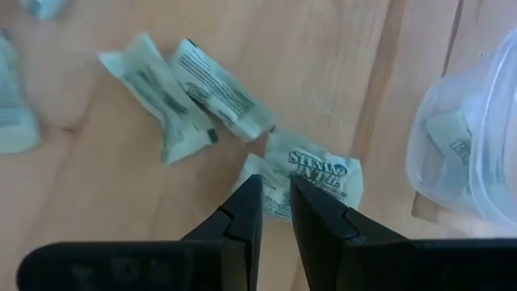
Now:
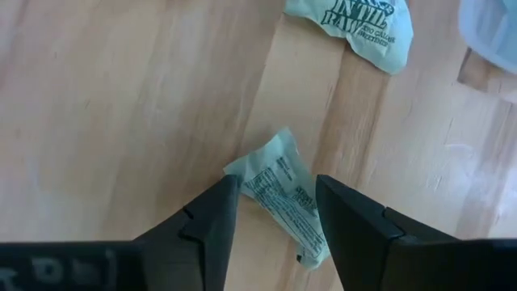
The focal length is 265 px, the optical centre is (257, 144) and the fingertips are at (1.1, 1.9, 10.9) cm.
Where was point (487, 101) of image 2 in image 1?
[439, 229]
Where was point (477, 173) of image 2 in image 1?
out of view
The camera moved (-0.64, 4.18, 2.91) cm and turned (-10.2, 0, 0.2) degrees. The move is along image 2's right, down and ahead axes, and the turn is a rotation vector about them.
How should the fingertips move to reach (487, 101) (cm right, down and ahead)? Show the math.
Same point in image 1: (439, 229)
Lens distortion: small
Corrected for the turn = (439, 229) rotated by (10.2, 0, -0.2) degrees = (432, 179)
Parallax in y = 179 - 101 = 78 px
Pixels from centre = 179 - 144 = 35 px
Depth = (focal length × move down - pixels from centre × move ahead) / parallax = (265 × 4.18 - 35 × 2.91) / 78 = (1107.7 - 101.85) / 78 = 1005.85 / 78 = 12.9 cm
Right of the camera ≈ 11.4 cm
Down from the camera ≈ -2.1 cm
Offset = (right, down, depth) - fingertips = (11.4, -2.1, 12.9) - (1.1, 1.9, 10.9) = (10.3, -4.0, 2.0) cm
Between the fingers? no
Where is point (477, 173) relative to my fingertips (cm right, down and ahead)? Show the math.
Same point in image 1: out of view, so can't triangulate
Depth ≈ 12.3 cm
Right of the camera ≈ 10.4 cm
Down from the camera ≈ 1.4 cm
Offset = (right, down, depth) - fingertips = (10.4, 1.4, 12.3) - (1.1, 1.9, 10.9) = (9.3, -0.5, 1.4) cm
Between the fingers? no
